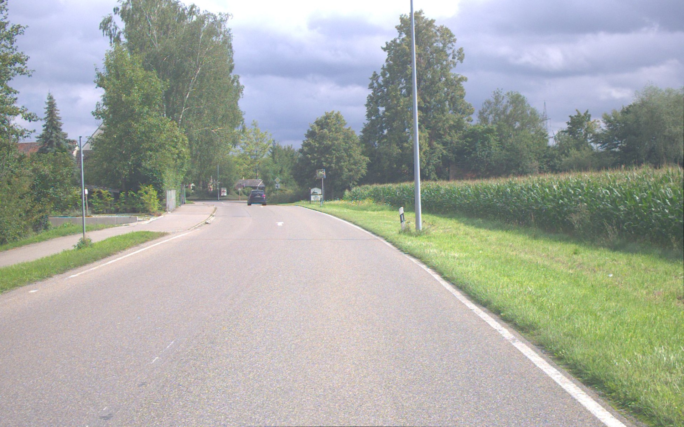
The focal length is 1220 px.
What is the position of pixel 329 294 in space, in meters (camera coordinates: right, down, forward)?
(-0.15, 1.19, 17.18)

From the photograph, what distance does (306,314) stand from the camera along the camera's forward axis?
14.3m

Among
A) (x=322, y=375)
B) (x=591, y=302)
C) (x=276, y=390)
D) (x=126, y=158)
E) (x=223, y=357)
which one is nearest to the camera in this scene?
(x=276, y=390)

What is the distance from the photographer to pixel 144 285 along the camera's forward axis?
62.8 ft

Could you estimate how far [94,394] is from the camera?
29.2 feet

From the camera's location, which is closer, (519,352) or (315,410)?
(315,410)

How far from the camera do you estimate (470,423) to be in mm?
7770

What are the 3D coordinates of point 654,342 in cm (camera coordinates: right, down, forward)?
(279, 117, 1079)

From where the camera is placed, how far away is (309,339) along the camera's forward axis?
12.0 metres

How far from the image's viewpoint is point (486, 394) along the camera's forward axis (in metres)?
8.81

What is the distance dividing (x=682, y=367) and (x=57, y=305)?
9.34 meters

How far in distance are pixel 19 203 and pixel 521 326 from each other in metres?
34.0

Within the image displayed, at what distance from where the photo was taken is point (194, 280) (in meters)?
19.9

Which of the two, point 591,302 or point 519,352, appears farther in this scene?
point 591,302

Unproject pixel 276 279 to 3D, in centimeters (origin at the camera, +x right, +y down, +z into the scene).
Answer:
(-101, 114, 1976)

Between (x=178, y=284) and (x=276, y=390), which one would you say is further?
(x=178, y=284)

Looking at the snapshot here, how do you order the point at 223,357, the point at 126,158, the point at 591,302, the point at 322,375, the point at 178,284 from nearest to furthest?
1. the point at 322,375
2. the point at 223,357
3. the point at 591,302
4. the point at 178,284
5. the point at 126,158

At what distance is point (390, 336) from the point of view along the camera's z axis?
12.2 metres

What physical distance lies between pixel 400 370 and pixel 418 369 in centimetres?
15

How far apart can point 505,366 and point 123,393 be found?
3.26 m

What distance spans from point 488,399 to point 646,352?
218cm

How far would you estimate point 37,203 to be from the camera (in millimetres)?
46162

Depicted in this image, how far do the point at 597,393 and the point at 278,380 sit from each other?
7.92ft
